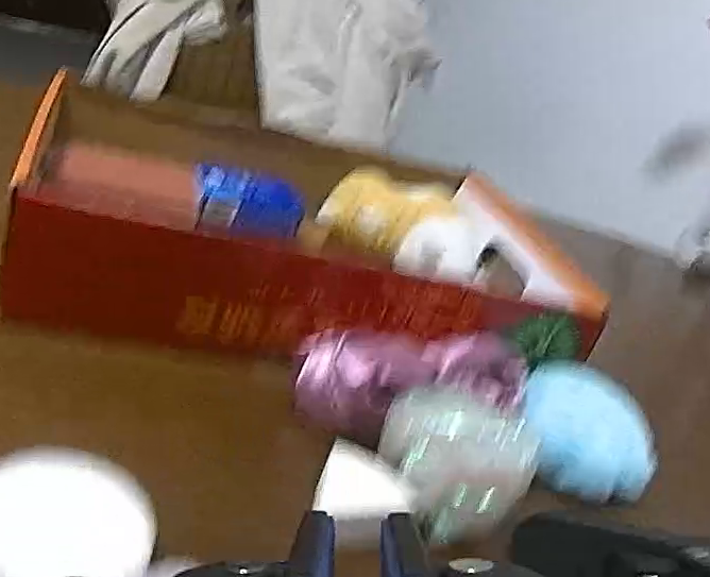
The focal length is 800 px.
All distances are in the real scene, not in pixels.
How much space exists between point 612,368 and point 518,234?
0.123m

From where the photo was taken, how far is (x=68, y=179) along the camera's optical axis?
44.2cm

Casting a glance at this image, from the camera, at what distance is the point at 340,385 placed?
344 mm

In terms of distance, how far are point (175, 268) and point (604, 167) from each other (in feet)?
3.802

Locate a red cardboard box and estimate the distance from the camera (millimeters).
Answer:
(193, 281), 367 millimeters

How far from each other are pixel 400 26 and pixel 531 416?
0.991 meters

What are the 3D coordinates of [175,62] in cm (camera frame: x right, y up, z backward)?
(-28.1, 35.8, -119.7)

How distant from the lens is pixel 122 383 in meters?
0.343

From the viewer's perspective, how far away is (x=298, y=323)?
0.391 m

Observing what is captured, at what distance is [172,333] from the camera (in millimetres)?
377

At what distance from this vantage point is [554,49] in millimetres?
1575

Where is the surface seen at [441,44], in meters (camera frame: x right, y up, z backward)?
(0.232, 0.663, -2.077)

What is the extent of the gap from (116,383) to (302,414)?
87mm

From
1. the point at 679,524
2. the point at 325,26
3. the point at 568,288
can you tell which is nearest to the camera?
the point at 679,524

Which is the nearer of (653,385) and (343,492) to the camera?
(343,492)

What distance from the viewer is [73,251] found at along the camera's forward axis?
0.344 metres

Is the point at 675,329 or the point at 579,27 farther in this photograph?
the point at 579,27

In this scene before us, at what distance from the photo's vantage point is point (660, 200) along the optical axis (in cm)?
121.8

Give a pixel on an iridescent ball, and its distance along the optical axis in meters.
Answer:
[459, 451], 0.300 meters
